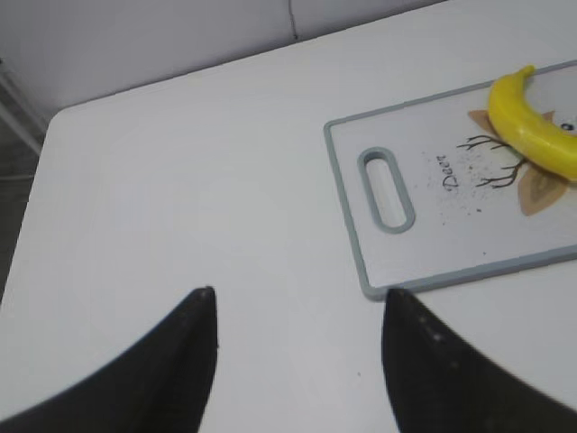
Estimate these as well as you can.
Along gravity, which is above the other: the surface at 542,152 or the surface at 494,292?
The surface at 542,152
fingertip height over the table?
About 271 millimeters
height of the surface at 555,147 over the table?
About 39 millimeters
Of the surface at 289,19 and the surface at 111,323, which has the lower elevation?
The surface at 111,323
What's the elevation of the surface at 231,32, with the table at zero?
About 33 millimeters
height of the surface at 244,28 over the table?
About 33 millimeters
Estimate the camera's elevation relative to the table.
About 386 millimeters
